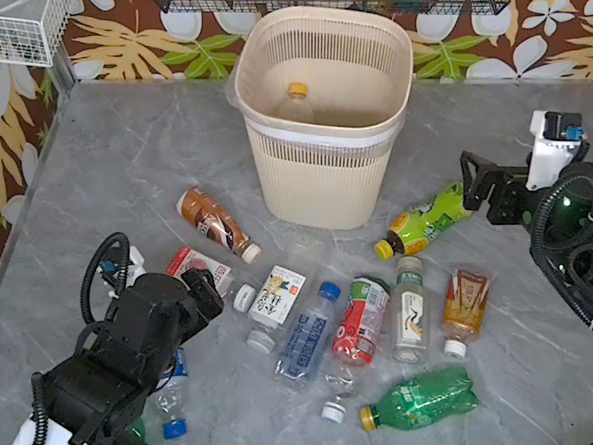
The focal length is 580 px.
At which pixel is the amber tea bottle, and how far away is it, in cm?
(466, 292), 87.6 cm
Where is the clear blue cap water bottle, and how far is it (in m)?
(301, 353), 0.821 m
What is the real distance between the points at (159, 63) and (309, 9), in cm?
44.8
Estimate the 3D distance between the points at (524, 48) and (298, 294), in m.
0.696
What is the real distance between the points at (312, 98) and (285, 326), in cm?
40.4
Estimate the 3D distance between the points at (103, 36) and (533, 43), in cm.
86.8
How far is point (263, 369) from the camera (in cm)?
86.5
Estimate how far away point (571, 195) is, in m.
0.547
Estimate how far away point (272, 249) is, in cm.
98.3
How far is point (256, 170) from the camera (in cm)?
93.4
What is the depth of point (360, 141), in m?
0.799
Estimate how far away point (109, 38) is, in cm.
117.1
